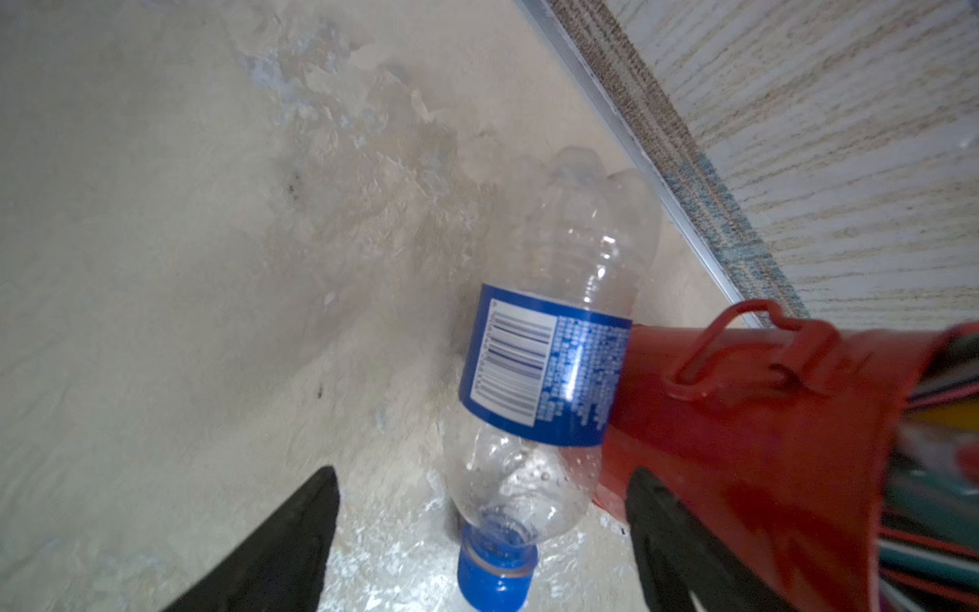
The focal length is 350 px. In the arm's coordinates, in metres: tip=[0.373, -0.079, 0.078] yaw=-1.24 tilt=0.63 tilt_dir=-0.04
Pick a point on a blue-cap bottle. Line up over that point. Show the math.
Blue-cap bottle: pixel (546, 371)
Where the gripper would land: (443, 439)
Offset right in the image ≈ 0.021 m
Offset up in the image ≈ 0.032 m
Image right, in the arm's axes = (cos(yaw), sin(yaw)) = (cos(-1.24), sin(-1.24)) = (0.325, -0.946)
Image up, in the arm's axes = (-sin(yaw), cos(yaw)) = (0.946, 0.325)
Move = offset right × image right + offset up × image up = 0.021 × (0.325, -0.946) + 0.032 × (0.946, 0.325) = (0.037, -0.009) m
New position = tip + move = (0.373, -0.079) + (0.037, -0.009) = (0.410, -0.088) m
Length of the move = √(0.037² + (-0.009)²) = 0.038 m
Already lined up (within 0.02 m)? 0.038 ≥ 0.02, so no
